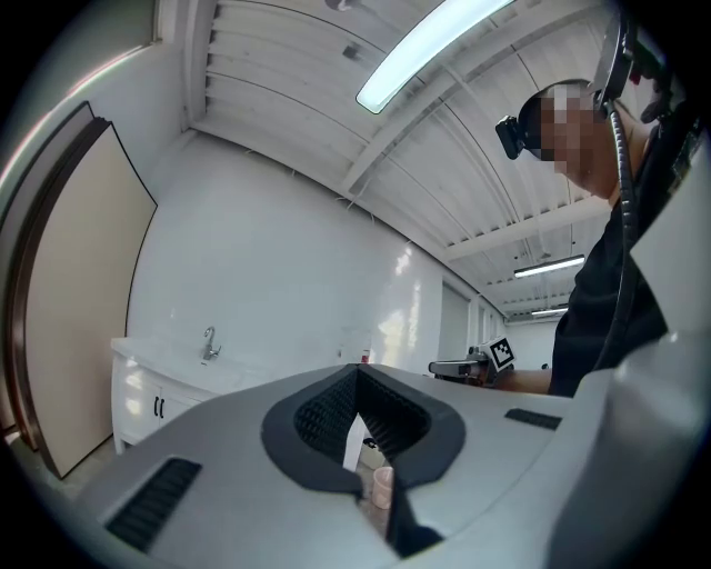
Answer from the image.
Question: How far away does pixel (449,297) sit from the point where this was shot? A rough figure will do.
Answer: approx. 317 cm

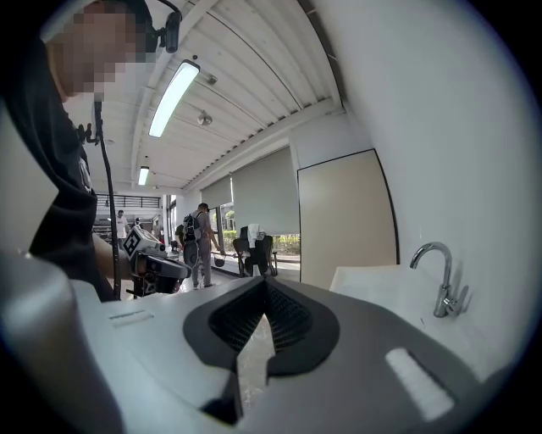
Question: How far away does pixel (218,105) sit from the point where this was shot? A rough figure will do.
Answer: approx. 150 cm

